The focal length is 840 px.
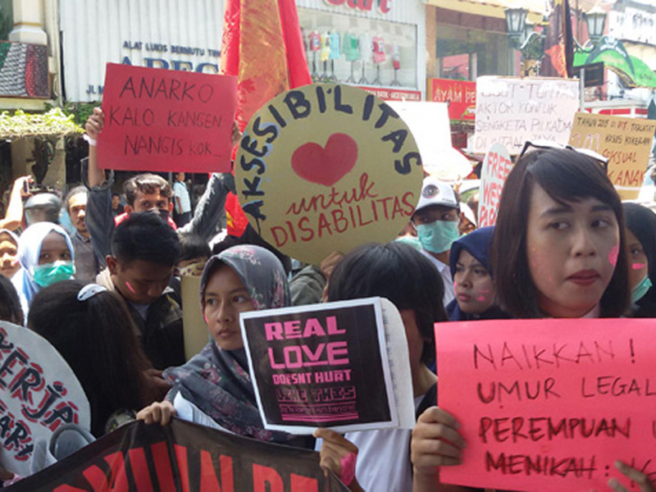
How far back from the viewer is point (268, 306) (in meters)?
2.45

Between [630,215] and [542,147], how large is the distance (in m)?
0.76

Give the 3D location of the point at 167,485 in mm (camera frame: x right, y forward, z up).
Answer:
(-407, 2124, -606)

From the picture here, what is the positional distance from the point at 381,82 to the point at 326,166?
65.5 ft

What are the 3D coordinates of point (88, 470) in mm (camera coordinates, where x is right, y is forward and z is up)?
(-594, 2078, -557)

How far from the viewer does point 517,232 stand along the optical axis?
1.73 meters

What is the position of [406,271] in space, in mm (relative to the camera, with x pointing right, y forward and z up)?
(187, 2011, -60)

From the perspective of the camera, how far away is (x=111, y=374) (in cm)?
245

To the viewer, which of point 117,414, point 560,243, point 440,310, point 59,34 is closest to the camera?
point 560,243

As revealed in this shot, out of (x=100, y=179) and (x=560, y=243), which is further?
(x=100, y=179)

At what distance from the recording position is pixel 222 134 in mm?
3912

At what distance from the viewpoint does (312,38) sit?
20590 millimetres

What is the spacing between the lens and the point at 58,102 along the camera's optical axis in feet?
51.6

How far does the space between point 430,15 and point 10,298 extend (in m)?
22.6

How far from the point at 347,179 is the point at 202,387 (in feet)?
3.32

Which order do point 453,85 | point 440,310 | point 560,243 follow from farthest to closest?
point 453,85 → point 440,310 → point 560,243

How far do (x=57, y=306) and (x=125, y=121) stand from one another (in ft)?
4.45

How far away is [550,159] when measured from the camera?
1.73m

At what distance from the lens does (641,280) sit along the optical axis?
2496 mm

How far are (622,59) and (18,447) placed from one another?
27809mm

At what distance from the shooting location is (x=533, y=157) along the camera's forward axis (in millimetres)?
1784

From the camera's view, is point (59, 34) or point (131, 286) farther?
point (59, 34)
